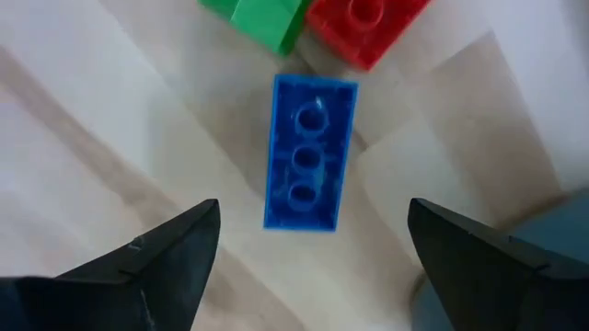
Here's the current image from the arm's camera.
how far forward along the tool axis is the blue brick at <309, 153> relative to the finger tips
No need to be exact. Close to 0.02 m.
